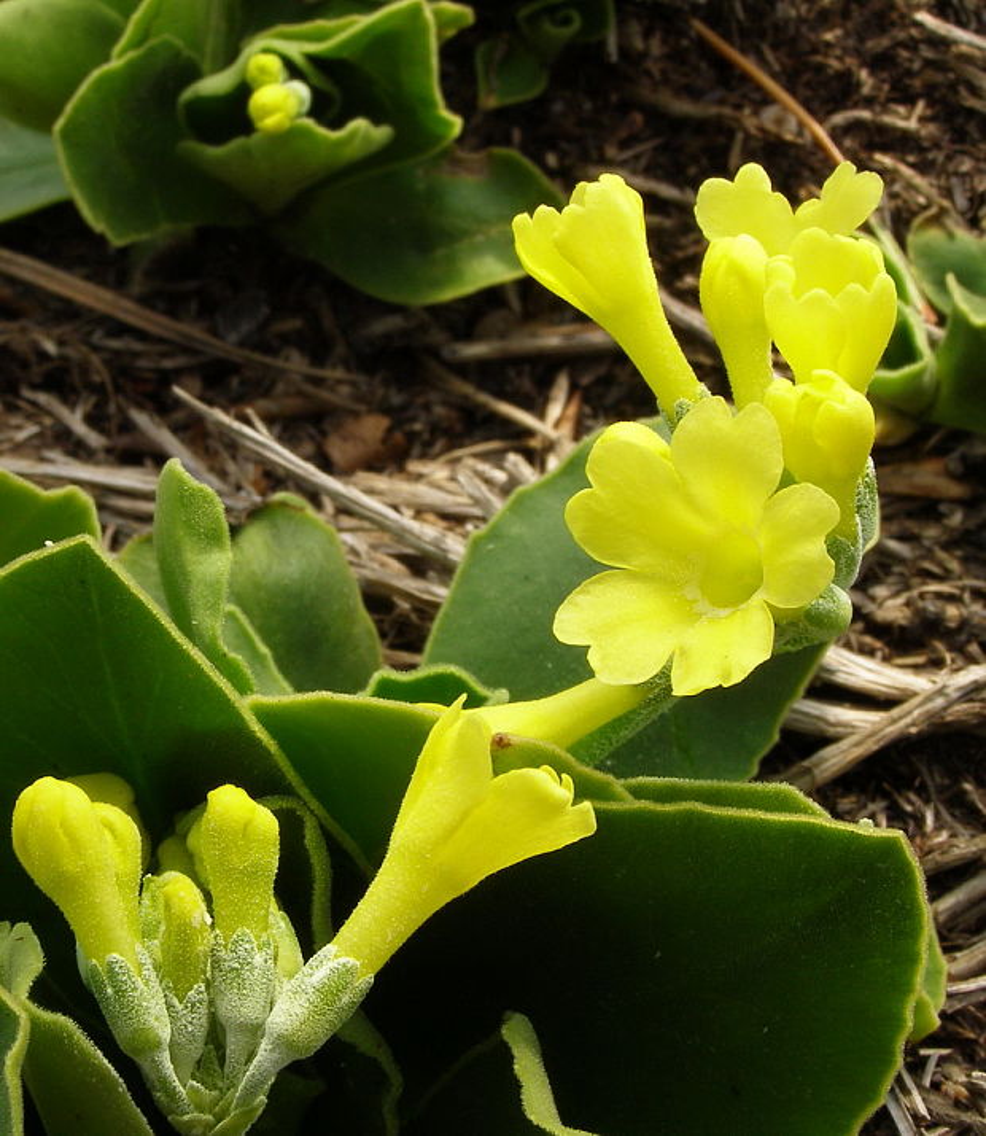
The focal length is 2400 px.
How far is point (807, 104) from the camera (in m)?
0.23
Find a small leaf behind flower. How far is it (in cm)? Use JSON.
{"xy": [422, 226], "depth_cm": 22.3}
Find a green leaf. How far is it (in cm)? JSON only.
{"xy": [554, 667], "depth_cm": 18.0}
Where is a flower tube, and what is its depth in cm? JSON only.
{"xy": [457, 834], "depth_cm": 13.9}
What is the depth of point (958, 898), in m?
0.19
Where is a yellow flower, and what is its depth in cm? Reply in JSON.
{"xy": [692, 548], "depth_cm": 14.8}
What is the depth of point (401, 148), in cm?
21.5
